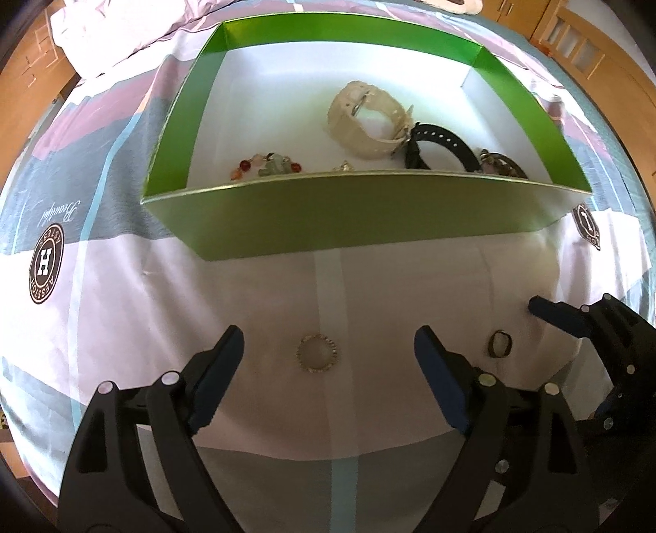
farther one between the surface at (372, 440) and the surface at (129, 218): The surface at (129, 218).
depth reading for the surface at (485, 74): 180mm.
the surface at (360, 329) distance to camera: 136mm.
the surface at (334, 450) distance from viewpoint: 112mm.
the surface at (285, 307) depth from viewpoint: 137mm.
the surface at (438, 328) camera range: 138mm.
3D distance between the surface at (129, 218) and the surface at (372, 440): 221mm.
